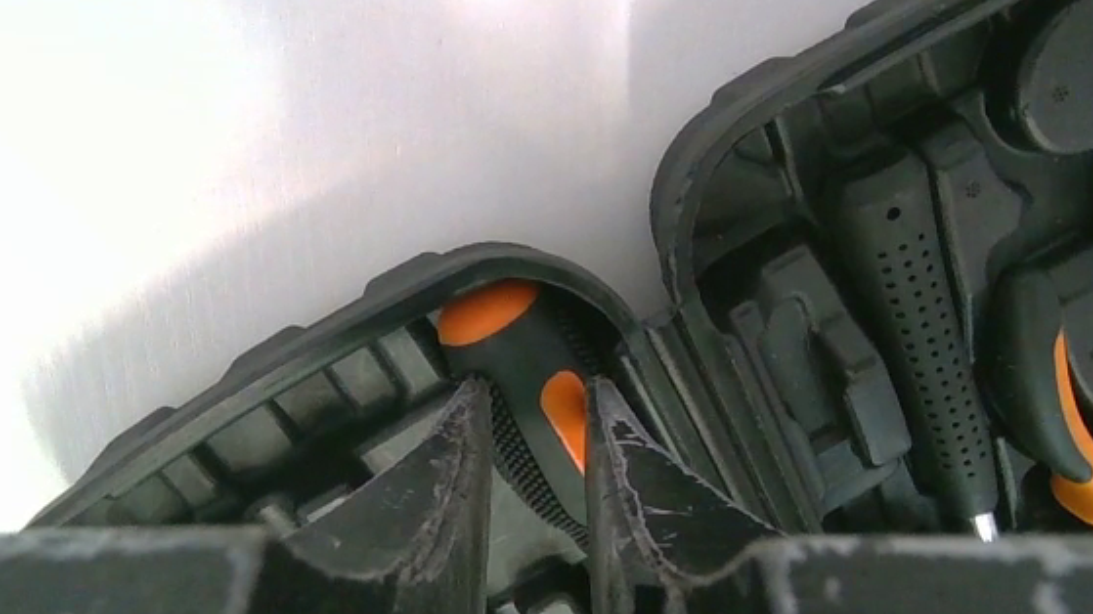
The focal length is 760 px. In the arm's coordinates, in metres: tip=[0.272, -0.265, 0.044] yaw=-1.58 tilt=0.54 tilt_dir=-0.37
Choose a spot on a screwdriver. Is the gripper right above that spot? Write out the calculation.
Screwdriver: pixel (501, 333)
Going straight down, the gripper lands at: (532, 387)
Offset right in the image ~ -0.006 m
Offset up in the image ~ 0.012 m
Image right, in the arm's axes = (cos(yaw), sin(yaw)) = (cos(-1.58), sin(-1.58)) = (-0.009, -1.000)
Image up, in the arm's axes = (-sin(yaw), cos(yaw)) = (1.000, -0.009)
Move = offset right * image right + offset up * image up = -0.006 * (-0.009, -1.000) + 0.012 * (1.000, -0.009) = (0.012, 0.006) m
Target = tip + move = (0.272, -0.265) + (0.012, 0.006) = (0.284, -0.259) m
Length of the move = sqrt(0.012**2 + 0.006**2) = 0.013 m
Lined up (within 0.02 m)? 0.013 < 0.02, so yes
